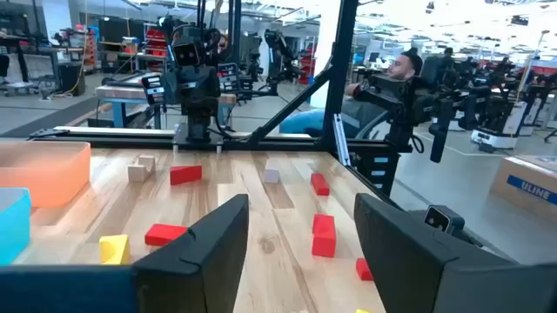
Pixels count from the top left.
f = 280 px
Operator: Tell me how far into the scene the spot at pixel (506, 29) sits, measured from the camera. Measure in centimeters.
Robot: About 372.4 centimeters
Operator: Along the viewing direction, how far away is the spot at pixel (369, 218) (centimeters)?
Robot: About 9.3 centimeters
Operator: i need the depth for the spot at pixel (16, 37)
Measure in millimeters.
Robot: About 3891 millimeters
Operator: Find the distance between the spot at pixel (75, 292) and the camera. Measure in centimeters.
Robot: About 3.6 centimeters
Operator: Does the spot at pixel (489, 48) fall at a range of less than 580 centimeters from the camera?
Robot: Yes
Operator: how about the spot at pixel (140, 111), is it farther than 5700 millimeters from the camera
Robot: No
